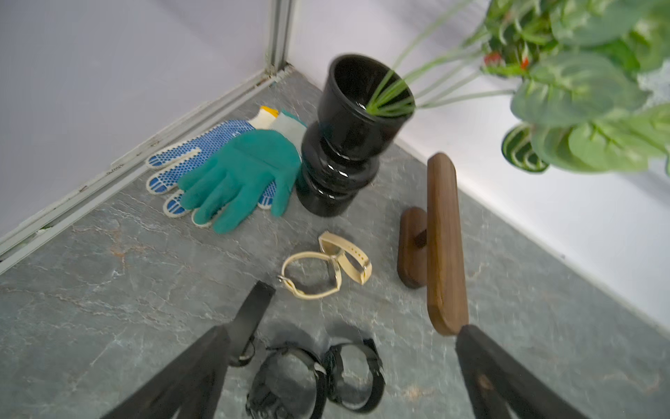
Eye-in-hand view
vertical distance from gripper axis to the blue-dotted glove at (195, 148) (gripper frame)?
0.8 centimeters up

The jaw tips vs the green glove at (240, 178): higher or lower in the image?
Lower

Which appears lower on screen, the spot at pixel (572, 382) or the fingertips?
The spot at pixel (572, 382)

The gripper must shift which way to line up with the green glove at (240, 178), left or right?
Left

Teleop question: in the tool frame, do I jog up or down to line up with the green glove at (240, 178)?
Down

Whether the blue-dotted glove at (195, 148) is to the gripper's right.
No

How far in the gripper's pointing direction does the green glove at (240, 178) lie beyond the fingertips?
Roughly 23.6 centimeters

